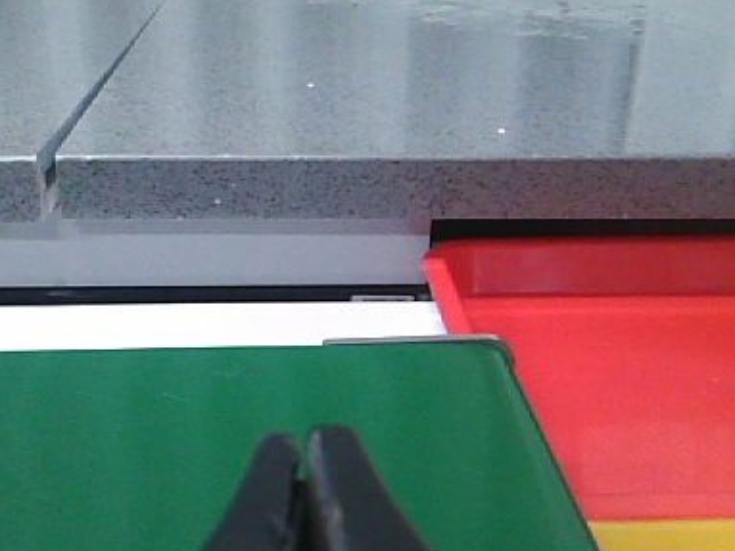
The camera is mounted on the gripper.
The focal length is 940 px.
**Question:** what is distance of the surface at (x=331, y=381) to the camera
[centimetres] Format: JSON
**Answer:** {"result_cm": 36.6}

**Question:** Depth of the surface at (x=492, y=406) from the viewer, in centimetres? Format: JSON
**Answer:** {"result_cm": 35.5}

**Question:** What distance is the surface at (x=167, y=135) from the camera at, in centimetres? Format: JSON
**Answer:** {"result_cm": 55.2}

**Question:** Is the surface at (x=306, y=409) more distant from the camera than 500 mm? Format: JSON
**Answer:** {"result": false}

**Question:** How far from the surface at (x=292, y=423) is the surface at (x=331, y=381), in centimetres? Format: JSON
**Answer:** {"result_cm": 3.1}

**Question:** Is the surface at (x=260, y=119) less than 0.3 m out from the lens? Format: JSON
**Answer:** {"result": false}

